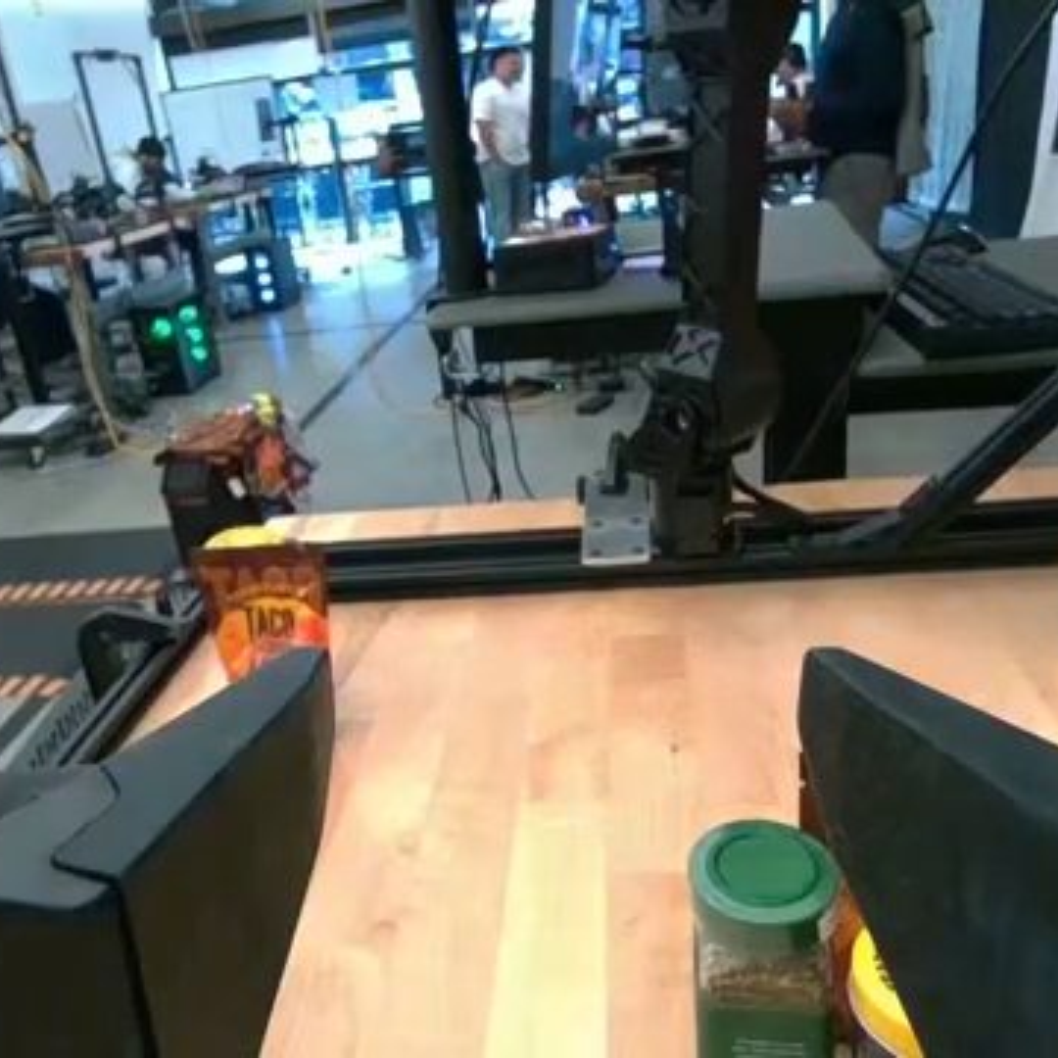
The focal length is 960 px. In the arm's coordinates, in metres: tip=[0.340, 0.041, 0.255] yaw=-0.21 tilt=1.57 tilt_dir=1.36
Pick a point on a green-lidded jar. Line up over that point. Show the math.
Green-lidded jar: at (765, 938)
Going straight down, the gripper lands: below the image
Gap right in the image ~ 0.052 m
Gap up in the image ~ 0.122 m
Image right, in the arm's axes = (cos(yaw), sin(yaw)) = (cos(-0.21), sin(-0.21)) = (0.978, -0.208)
Image up, in the arm's axes = (-sin(yaw), cos(yaw)) = (0.208, 0.978)
Move = gap right * image right + gap up * image up = 0.052 * (0.978, -0.208) + 0.122 * (0.208, 0.978) = (0.076, 0.108) m
Goal = tip + move = (0.340, 0.041) + (0.076, 0.108) = (0.416, 0.149) m
Length of the move = sqrt(0.076**2 + 0.108**2) = 0.132 m
Lined up already (within 0.02 m)? 0.132 >= 0.02, so no
